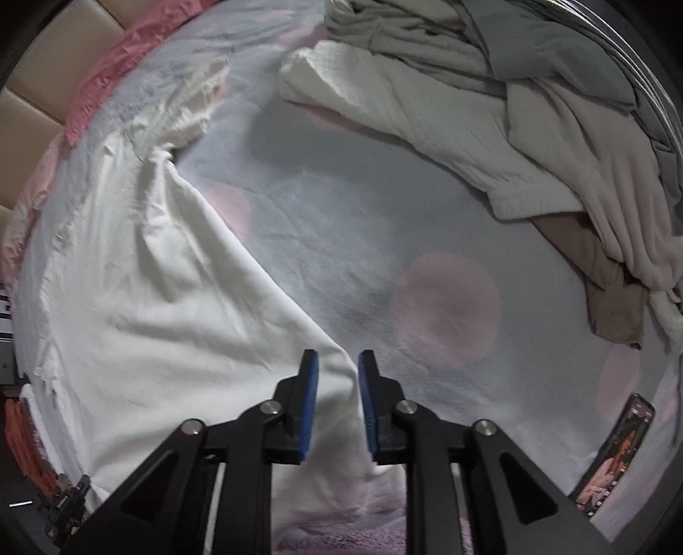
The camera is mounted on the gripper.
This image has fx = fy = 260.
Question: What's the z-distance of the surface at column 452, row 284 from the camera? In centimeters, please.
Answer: Maybe 16.0 centimeters.

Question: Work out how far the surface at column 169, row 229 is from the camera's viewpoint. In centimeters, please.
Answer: Depth: 20.3 centimeters.

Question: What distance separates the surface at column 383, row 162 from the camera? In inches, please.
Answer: The depth is 7.0 inches.

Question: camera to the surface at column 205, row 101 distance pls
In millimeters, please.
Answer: It's roughly 237 millimeters from the lens.

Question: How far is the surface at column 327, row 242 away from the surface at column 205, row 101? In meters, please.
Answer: That's roughly 0.267 meters.

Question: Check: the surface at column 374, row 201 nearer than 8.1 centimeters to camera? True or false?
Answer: False

